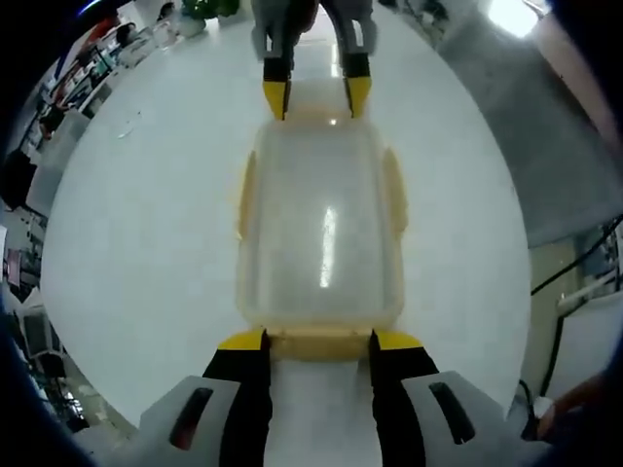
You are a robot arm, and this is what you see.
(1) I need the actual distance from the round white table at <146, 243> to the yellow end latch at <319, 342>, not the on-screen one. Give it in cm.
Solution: ~18.7 cm
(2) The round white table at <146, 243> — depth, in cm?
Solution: ~15.5 cm
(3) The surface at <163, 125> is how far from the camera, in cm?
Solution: ~20.5 cm
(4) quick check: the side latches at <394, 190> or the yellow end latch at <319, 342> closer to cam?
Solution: the yellow end latch
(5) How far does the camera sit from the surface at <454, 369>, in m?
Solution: ~0.115 m
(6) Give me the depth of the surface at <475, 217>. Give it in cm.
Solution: ~15.1 cm
